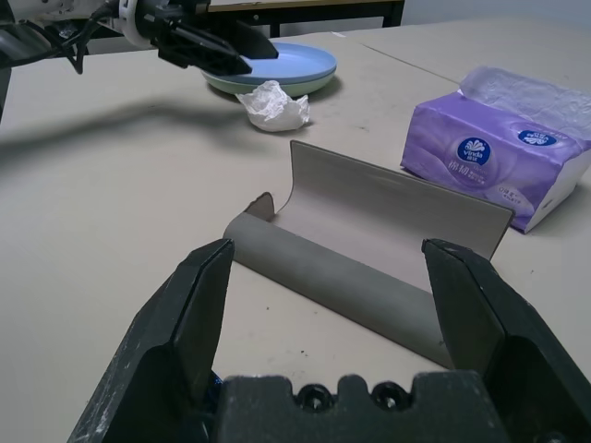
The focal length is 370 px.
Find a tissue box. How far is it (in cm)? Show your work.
Position in the image: (489, 152)
Opposite edges: (436, 99), (580, 176)
Size in the image = √((580 - 436)² + (176 - 99)²) = 163 px
Actual size ≈ 12.5 cm
Depth = focal length × actual size / size in the image = 370 × 12.5 / 163 = 28.4 cm
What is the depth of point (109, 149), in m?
0.366
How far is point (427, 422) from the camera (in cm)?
5.5
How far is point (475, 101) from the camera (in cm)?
31.0
